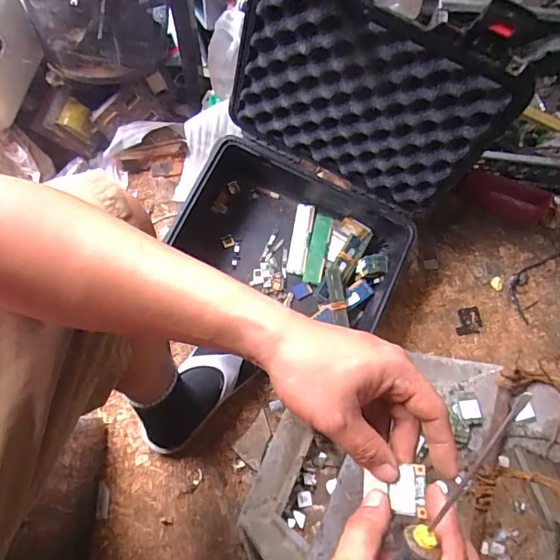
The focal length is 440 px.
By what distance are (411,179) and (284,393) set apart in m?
0.526

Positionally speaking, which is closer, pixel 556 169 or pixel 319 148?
pixel 319 148

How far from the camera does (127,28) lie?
834 mm

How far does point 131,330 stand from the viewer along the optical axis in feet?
0.977

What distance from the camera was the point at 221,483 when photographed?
73.3 centimetres

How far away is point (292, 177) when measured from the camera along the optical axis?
78.2 cm

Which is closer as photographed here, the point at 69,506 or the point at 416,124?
the point at 416,124

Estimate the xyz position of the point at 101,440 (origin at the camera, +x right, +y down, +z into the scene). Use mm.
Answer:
(-299, 269, 744)

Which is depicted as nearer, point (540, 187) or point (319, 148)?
point (319, 148)

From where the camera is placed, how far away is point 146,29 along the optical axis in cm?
84.4

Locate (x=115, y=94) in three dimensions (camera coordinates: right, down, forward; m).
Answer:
(-0.297, -0.335, 0.803)

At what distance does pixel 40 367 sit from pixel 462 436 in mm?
370

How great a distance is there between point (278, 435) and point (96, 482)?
30.6 cm

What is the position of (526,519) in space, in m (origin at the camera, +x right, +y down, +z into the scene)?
(0.398, 0.387, 0.717)

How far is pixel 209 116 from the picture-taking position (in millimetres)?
746

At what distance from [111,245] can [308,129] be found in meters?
0.494

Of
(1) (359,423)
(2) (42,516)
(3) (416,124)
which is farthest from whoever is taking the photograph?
(2) (42,516)

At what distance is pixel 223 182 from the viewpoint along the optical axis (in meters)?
0.825

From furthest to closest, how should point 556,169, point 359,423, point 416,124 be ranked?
point 556,169, point 416,124, point 359,423

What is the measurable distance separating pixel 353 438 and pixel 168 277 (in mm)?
150

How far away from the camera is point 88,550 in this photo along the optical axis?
689 mm

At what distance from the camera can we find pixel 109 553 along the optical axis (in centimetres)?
68.5

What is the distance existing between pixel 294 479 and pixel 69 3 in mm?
857
